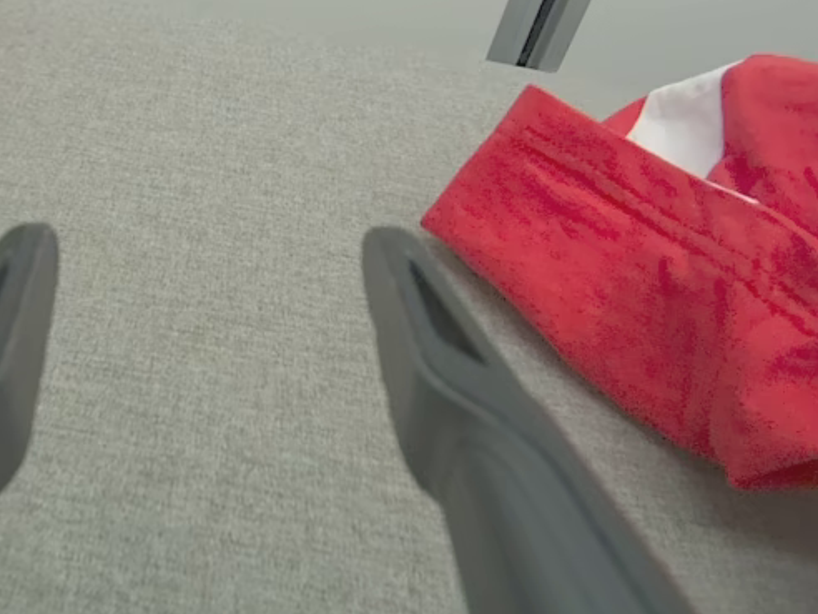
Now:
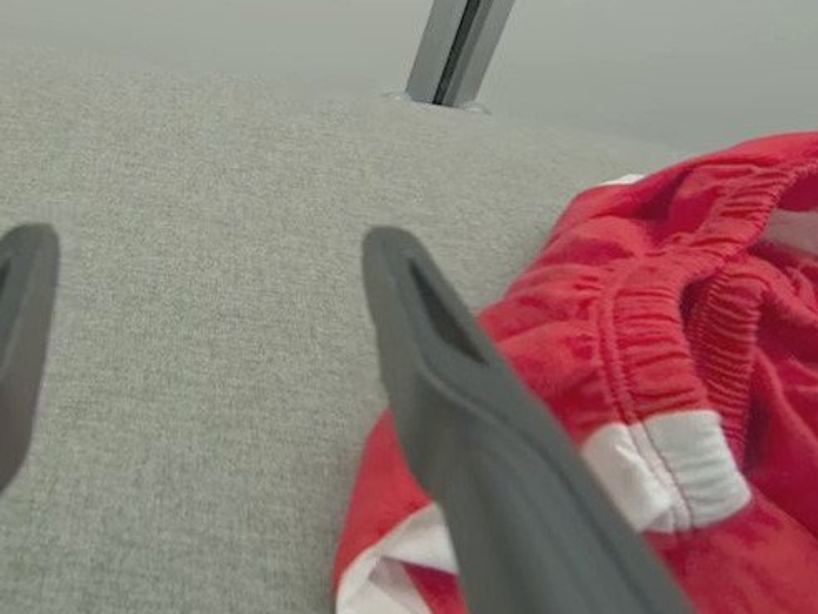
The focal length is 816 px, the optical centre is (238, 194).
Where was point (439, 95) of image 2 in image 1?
[525, 55]
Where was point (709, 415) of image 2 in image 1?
moved
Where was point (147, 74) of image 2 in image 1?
[241, 23]
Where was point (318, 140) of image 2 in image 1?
[415, 94]
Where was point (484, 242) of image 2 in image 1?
hidden
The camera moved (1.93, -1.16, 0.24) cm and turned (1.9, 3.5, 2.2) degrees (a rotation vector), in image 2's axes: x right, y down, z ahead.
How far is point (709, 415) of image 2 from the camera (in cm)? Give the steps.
Same point in image 1: it moved, so can't triangulate
Depth ≈ 15.5 cm
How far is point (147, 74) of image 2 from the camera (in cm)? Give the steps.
Same point in image 1: (241, 23)
Lens distortion: small
Without the rotation = (241, 23) rotated by (-1.9, -3.5, -2.2) degrees = (185, 52)
Parallax in x = 185 - 147 = 38 px
Pixels from centre = 185 - 238 = -53 px
Depth = (focal length × move right - pixels from centre × move ahead) / parallax = (816 × 1.93 - (-53) × 0.24) / 38 = (1574.88 - (-12.72)) / 38 = 1587.6 / 38 = 41.8 cm
